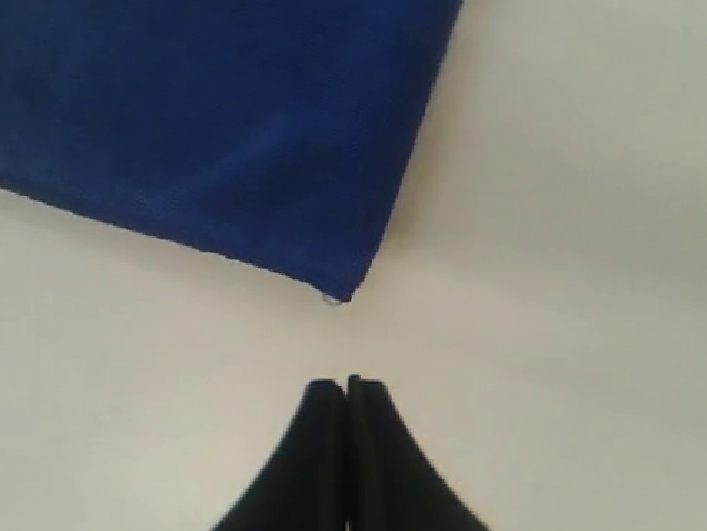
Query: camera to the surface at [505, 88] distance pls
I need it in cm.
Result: I'd say 22.5cm.
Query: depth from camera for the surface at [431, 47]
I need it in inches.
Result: About 8.6in.
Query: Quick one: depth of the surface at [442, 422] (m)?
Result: I'd say 0.228m.
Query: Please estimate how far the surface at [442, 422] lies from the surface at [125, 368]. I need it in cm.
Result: About 10.7cm.
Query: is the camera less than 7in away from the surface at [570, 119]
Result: No
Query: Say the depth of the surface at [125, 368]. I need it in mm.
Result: 237mm.
